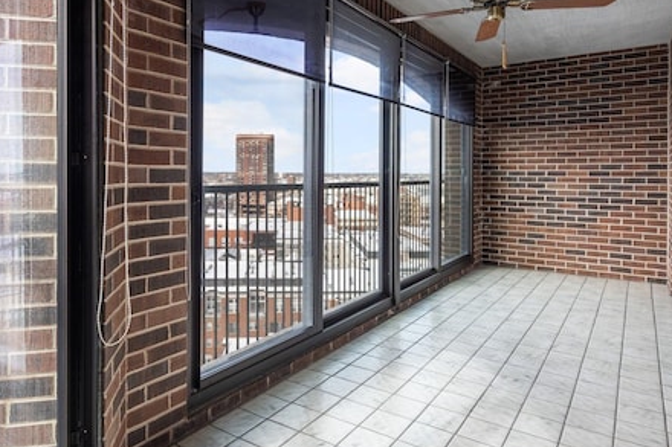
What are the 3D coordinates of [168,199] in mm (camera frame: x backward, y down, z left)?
(-2111, -114, 757)

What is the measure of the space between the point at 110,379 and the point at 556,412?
2211mm

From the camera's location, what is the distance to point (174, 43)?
81.0 inches

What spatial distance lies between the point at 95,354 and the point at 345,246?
8.77ft

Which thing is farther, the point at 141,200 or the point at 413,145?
the point at 413,145

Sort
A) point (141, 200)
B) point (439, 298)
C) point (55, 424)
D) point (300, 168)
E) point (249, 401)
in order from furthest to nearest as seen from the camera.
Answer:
1. point (439, 298)
2. point (300, 168)
3. point (249, 401)
4. point (141, 200)
5. point (55, 424)

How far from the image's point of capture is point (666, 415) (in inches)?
104

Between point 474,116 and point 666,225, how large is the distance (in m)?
2.43

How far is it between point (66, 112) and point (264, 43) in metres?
1.25

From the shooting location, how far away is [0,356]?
1.30 meters

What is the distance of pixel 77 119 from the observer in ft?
5.24

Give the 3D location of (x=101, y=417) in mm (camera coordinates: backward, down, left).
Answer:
(-1741, 692, 847)

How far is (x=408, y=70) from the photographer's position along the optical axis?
427 cm

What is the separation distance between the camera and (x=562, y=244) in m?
6.06

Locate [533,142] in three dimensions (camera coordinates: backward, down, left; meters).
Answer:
(-6.12, -1.05, -2.51)

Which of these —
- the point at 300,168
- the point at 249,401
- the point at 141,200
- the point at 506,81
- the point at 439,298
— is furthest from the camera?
the point at 506,81

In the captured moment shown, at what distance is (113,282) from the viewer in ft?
5.90

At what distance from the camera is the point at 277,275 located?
332 centimetres

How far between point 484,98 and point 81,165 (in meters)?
5.72

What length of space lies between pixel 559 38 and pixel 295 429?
4.67m

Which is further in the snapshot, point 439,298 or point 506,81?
point 506,81

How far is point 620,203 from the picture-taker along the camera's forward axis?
5.76 metres
